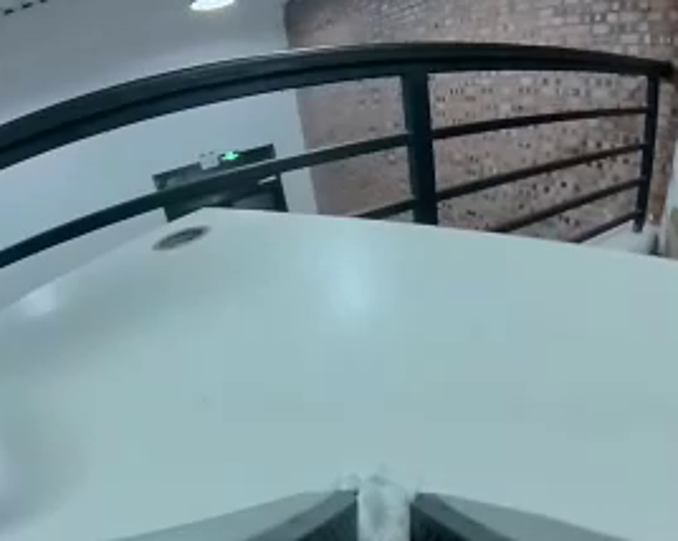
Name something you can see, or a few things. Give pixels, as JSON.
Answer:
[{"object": "tissue", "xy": [380, 532]}]

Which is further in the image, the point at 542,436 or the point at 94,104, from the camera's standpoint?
the point at 94,104

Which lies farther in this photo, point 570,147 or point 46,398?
point 570,147

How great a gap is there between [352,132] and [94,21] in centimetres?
331.7

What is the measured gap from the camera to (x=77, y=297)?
1.096 ft

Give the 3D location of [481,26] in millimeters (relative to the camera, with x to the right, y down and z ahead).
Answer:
(919, -1681, 2279)

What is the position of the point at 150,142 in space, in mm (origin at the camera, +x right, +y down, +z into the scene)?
(-2401, -1630, 4644)

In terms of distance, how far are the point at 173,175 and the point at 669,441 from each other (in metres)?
5.519

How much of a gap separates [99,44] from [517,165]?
4.677 m

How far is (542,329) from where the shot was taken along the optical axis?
16.8cm

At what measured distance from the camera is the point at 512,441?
0.388ft

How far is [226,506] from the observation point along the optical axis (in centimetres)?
12.0

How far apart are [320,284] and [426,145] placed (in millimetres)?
830

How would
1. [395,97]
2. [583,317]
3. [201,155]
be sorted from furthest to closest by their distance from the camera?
1. [201,155]
2. [395,97]
3. [583,317]

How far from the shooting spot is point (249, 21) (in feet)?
15.252

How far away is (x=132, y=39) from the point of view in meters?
4.057

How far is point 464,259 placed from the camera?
24.7cm

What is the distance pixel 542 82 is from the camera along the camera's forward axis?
203.7 centimetres
